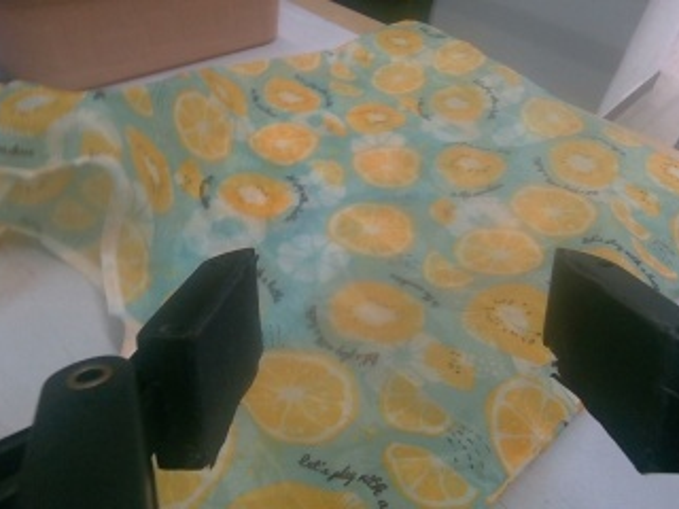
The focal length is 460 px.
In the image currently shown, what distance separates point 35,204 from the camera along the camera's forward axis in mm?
242

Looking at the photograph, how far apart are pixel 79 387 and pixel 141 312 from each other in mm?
164

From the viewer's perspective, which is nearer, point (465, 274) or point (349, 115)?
point (465, 274)

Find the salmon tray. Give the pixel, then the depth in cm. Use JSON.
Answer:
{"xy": [113, 34], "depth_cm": 37.3}

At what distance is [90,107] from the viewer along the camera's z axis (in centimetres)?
23.6

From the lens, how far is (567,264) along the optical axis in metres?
0.091

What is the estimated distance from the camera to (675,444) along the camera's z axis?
0.223 feet

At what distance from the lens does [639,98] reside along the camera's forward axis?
1.869 m

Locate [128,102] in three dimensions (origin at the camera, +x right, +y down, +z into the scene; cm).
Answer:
(-11.6, -8.3, 25.8)

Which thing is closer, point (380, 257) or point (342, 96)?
point (380, 257)

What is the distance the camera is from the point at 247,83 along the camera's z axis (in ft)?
1.233

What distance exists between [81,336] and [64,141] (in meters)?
0.094

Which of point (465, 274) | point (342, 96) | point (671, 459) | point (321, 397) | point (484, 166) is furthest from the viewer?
point (342, 96)

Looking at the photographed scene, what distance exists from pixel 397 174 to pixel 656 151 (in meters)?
0.192

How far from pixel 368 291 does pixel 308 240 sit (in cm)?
5.2

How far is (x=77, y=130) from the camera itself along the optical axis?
0.229m

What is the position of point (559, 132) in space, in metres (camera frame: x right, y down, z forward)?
(0.170, -0.094, 0.347)

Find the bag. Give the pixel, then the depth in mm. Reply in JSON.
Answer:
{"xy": [391, 213], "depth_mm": 291}

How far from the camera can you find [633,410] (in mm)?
72
